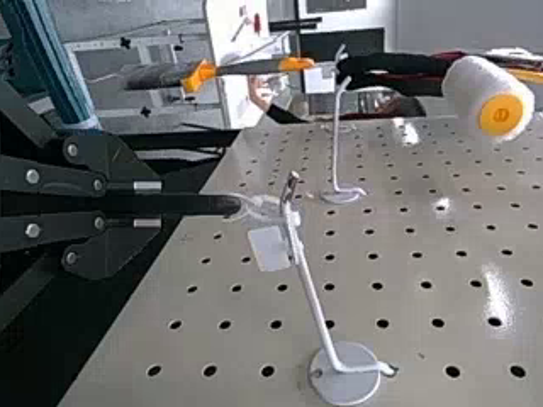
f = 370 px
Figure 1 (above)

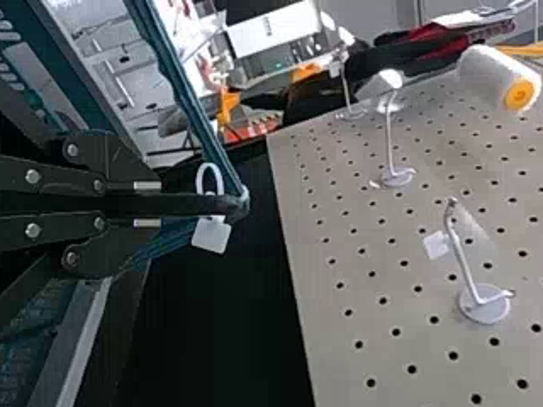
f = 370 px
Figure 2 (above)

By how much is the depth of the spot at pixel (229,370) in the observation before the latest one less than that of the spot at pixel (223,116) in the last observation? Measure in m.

0.305 m

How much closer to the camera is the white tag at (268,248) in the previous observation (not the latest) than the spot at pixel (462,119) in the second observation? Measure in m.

0.290 m

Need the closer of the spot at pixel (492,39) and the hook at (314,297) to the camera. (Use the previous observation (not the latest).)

the hook at (314,297)

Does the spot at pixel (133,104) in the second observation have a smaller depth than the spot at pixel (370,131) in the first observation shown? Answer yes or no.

no

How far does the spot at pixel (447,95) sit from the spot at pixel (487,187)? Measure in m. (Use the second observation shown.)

0.212 m

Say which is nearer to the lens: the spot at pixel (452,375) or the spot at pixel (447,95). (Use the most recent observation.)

the spot at pixel (452,375)

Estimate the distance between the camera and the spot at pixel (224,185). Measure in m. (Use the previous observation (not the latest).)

0.370 m

